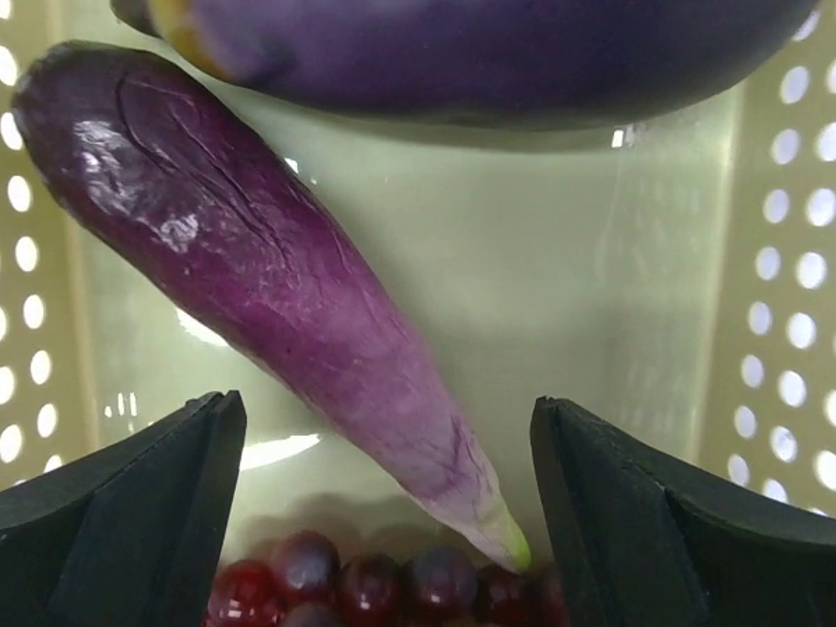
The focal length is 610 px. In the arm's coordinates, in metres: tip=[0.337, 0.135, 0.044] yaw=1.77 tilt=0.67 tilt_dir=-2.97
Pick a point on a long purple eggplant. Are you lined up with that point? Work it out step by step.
Long purple eggplant: at (161, 171)
Where the gripper would land if lowered vertically: (385, 406)
Offset right in the image ≈ -0.048 m
Offset up in the image ≈ 0.056 m
Image right, in the arm's axes = (cos(yaw), sin(yaw)) = (cos(1.77), sin(1.77)) = (-0.198, 0.980)
Image up, in the arm's axes = (-sin(yaw), cos(yaw)) = (-0.980, -0.198)
Move = offset right × image right + offset up × image up = -0.048 × (-0.198, 0.980) + 0.056 × (-0.980, -0.198) = (-0.045, -0.058) m
New position = tip + move = (0.337, 0.135) + (-0.045, -0.058) = (0.292, 0.077) m
Distance to move = √((-0.045)² + (-0.058)²) = 0.073 m
Lined up (within 0.02 m)? 0.073 ≥ 0.02, so no
